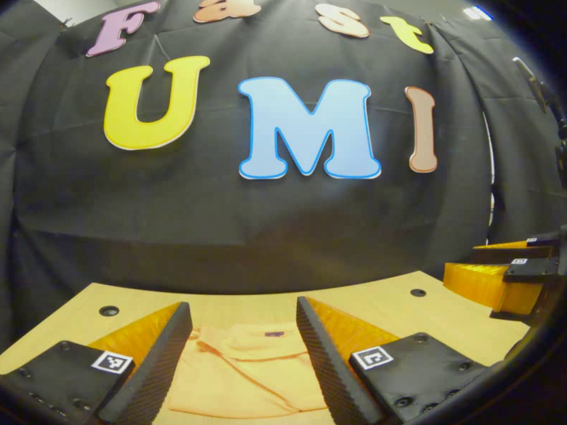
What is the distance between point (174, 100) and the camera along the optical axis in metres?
0.497

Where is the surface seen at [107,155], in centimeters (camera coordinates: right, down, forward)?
(-47.6, -17.8, 46.6)

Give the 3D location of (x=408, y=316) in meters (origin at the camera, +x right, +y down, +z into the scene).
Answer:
(0.334, 0.298, 0.460)

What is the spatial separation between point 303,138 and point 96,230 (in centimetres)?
65.6

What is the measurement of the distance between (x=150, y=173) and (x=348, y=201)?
0.545 m

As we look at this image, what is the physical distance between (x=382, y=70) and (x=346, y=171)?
49.2 centimetres

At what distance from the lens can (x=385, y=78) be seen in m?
0.624

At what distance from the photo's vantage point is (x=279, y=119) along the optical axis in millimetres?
557

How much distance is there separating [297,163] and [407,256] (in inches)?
21.40

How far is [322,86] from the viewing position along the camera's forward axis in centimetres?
59.2

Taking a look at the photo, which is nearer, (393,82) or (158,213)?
(158,213)

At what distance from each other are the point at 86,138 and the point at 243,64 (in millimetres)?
537

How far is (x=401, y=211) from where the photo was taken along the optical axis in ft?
2.228

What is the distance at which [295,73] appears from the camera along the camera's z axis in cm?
56.7

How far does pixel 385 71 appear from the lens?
0.622 meters

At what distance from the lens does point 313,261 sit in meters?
0.632

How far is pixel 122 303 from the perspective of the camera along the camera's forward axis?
1.450ft

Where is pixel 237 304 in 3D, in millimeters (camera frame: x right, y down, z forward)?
(-109, 274, 540)

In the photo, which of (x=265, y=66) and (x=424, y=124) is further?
(x=424, y=124)

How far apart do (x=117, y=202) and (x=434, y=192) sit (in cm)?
97.3

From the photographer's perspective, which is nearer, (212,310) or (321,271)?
(212,310)
